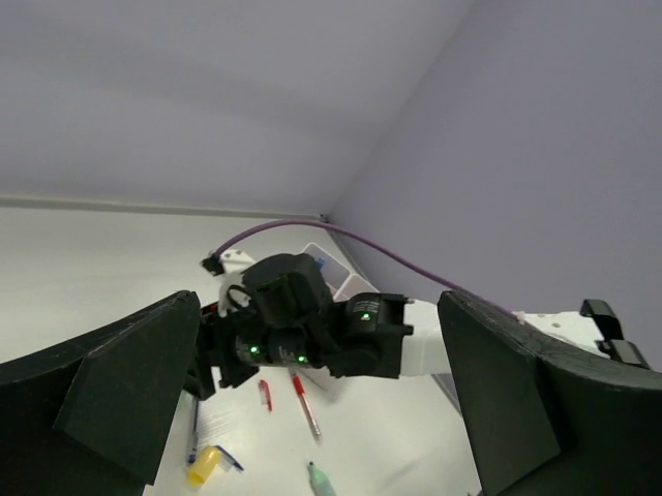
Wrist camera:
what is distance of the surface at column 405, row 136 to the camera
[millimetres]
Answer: 977 millimetres from the camera.
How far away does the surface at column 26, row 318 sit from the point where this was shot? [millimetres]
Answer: About 509 millimetres from the camera.
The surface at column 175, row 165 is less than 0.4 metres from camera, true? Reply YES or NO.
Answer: NO.
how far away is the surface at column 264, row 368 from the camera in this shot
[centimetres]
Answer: The camera is 65.4 centimetres from the surface at column 264, row 368.
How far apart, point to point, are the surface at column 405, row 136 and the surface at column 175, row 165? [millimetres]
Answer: Roughly 534 millimetres in a straight line.
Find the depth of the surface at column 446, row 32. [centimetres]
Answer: Approximately 87.1 centimetres.
